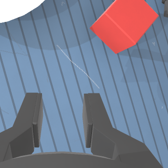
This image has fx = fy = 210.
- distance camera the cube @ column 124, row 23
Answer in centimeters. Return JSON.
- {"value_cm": 18.8}
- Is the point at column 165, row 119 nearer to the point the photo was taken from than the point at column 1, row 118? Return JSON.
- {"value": false}
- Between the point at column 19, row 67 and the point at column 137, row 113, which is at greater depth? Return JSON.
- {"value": "point at column 137, row 113"}
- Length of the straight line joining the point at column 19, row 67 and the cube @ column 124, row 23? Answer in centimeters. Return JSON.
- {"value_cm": 10.2}
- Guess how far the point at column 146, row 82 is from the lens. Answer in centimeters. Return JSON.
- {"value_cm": 23.6}
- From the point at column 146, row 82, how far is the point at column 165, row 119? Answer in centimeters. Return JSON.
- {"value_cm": 4.5}
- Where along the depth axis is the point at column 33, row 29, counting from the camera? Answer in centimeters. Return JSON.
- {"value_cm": 20.0}
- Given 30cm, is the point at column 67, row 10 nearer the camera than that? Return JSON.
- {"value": true}
